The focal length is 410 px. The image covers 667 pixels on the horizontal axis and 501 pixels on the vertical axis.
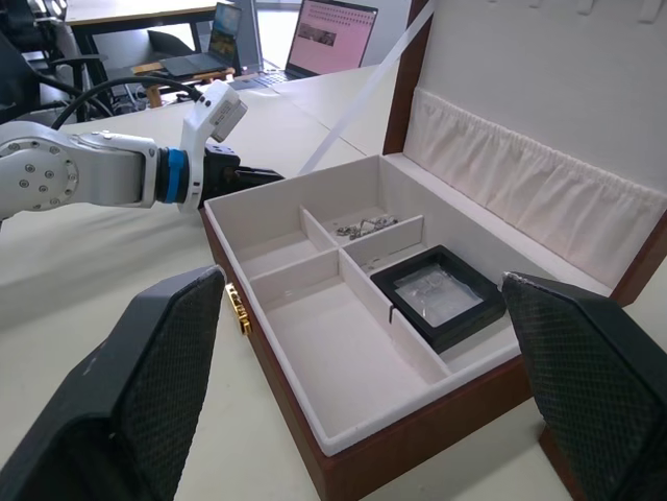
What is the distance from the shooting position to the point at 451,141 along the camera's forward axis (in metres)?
0.320

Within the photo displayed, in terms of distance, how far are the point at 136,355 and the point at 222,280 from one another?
3.5 cm

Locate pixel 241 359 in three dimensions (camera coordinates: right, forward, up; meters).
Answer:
(-0.059, 0.266, -0.072)

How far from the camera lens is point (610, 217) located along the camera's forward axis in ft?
0.732

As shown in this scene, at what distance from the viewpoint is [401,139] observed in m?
0.369

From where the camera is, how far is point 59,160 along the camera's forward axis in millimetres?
298

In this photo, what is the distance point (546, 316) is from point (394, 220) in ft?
0.934

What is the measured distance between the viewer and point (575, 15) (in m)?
0.223

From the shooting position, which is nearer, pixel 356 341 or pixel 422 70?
pixel 356 341

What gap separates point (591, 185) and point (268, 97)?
572 mm

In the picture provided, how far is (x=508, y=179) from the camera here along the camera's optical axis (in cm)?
27.8

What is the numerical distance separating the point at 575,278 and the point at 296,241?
0.211m

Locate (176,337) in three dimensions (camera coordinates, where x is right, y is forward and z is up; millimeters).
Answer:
(-27, 72, -16)

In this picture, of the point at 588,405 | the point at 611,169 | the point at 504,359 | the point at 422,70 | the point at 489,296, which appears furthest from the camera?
the point at 422,70

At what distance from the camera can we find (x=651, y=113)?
7.86 inches

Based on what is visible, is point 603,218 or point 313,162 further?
point 313,162

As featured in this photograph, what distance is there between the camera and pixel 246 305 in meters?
0.233

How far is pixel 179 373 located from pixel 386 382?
0.183 meters

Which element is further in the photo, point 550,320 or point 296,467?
point 296,467

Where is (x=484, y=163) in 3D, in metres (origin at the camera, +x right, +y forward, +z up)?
(0.111, 0.294, 0.063)

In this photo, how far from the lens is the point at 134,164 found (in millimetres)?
334

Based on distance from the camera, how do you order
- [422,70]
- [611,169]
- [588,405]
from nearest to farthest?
[588,405] → [611,169] → [422,70]
